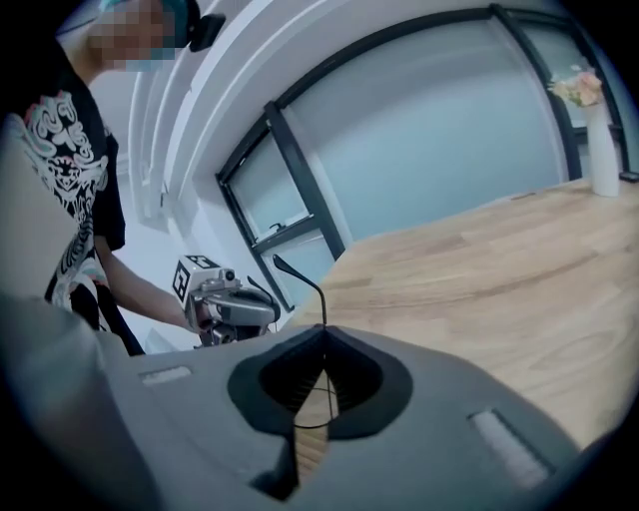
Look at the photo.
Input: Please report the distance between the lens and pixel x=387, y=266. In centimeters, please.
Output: Somewhere near 33.9 centimeters.
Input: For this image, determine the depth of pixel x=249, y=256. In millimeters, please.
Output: Depth: 1572 millimeters.
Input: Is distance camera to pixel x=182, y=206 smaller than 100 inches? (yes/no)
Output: yes
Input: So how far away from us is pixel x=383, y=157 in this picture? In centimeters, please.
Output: About 78.1 centimeters from the camera.
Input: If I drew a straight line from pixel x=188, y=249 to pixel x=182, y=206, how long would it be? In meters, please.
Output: Estimated: 0.672 meters.
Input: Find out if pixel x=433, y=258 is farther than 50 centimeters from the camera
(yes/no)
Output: no
